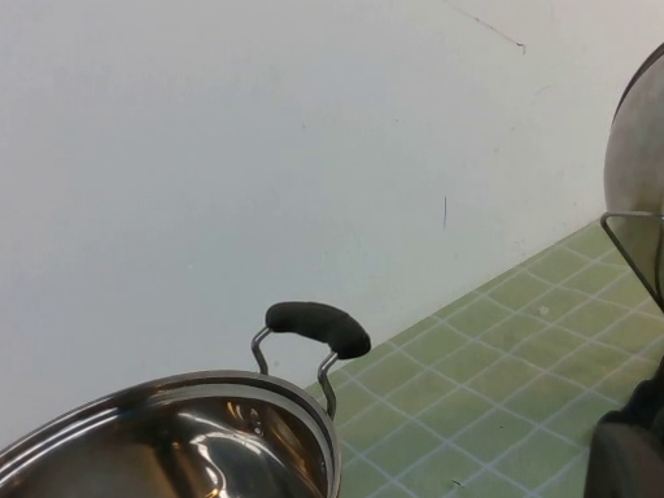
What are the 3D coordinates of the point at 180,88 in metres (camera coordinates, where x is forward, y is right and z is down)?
(0.520, -0.099, -0.105)

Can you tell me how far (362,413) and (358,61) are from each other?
0.887ft

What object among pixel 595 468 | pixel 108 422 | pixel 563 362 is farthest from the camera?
pixel 563 362

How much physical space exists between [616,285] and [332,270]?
0.25m

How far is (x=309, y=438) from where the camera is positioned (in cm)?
39.7

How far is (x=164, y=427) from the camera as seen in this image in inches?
17.49

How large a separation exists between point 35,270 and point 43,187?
54 millimetres

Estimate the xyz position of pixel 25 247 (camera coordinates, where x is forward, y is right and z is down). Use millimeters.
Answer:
(494, -191, -1)

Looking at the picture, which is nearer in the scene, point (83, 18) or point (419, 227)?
point (83, 18)

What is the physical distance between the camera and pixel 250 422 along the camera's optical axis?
43.3 cm

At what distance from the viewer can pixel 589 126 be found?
74.3cm

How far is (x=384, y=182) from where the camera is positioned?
633 millimetres

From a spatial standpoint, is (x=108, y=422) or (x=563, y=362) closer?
(x=108, y=422)

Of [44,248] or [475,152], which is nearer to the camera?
[44,248]

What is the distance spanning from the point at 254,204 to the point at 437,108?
0.18 meters

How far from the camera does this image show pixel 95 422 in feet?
1.44

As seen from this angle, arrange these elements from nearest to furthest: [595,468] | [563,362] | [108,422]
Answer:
[595,468] < [108,422] < [563,362]

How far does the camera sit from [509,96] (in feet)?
2.23

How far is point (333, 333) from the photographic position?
401 mm

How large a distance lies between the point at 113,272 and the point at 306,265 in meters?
0.15

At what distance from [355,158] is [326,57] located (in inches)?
3.21

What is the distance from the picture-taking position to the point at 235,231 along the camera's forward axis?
22.51 inches

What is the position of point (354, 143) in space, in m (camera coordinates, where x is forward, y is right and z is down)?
(0.607, 0.018, -0.081)
